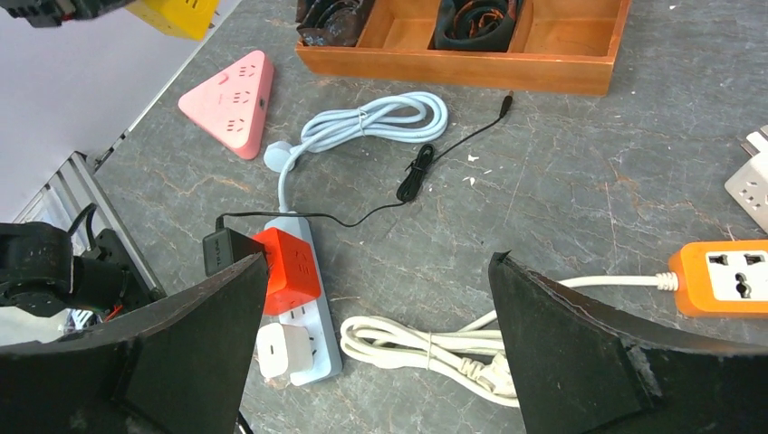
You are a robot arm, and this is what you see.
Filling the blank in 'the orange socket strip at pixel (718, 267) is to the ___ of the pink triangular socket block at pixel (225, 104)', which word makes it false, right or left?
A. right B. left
B.

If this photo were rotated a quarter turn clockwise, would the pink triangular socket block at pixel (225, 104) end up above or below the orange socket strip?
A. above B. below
A.

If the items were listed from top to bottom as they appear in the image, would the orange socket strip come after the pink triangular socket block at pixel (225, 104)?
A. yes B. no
A.

